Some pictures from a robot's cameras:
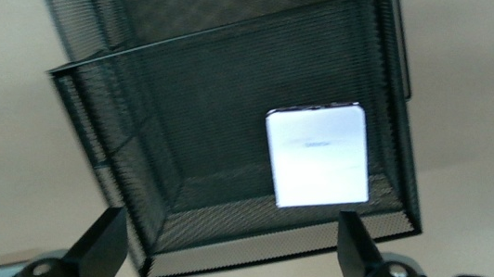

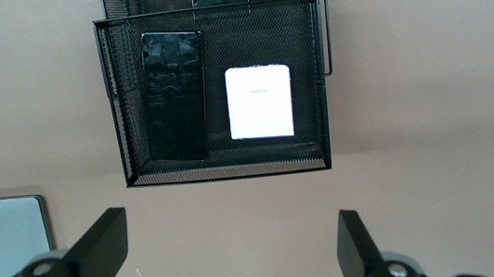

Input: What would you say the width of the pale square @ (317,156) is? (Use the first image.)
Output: 7.7 cm
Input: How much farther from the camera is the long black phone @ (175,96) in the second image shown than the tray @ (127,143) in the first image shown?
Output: 8.2 cm
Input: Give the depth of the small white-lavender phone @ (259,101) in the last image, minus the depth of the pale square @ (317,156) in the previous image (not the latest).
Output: 13.2 cm
